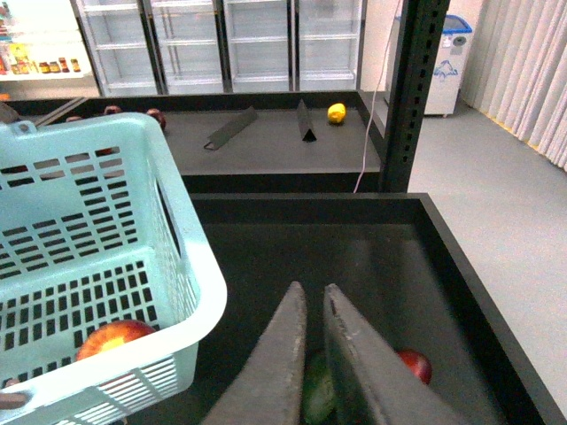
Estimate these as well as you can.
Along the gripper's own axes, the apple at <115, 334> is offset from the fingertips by 16.9 centimeters to the left, 19.5 centimeters down and 15.7 centimeters forward.
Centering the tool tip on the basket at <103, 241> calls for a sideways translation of 24.5 centimeters to the left.
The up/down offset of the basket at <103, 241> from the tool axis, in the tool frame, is 18.8 centimeters down.
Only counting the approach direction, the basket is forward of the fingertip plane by 30.4 centimeters.
